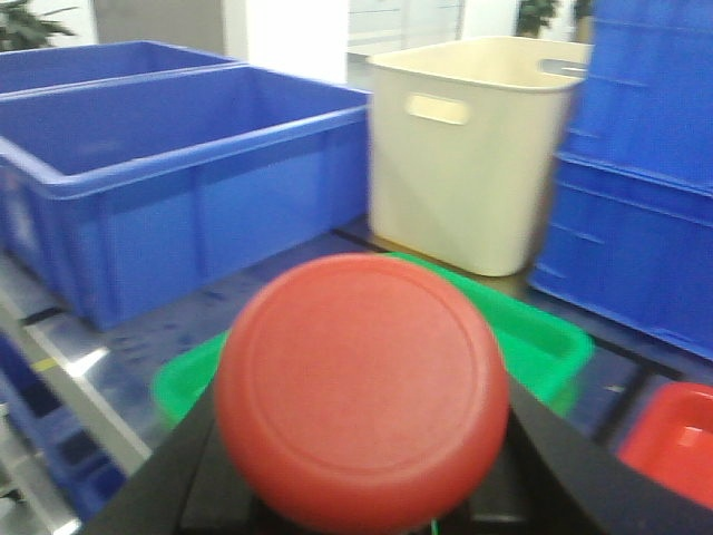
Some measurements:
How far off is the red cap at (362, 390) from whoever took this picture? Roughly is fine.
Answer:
The red cap at (362, 390) lies at roughly 72 mm from the camera.
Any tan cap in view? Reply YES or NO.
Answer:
NO.
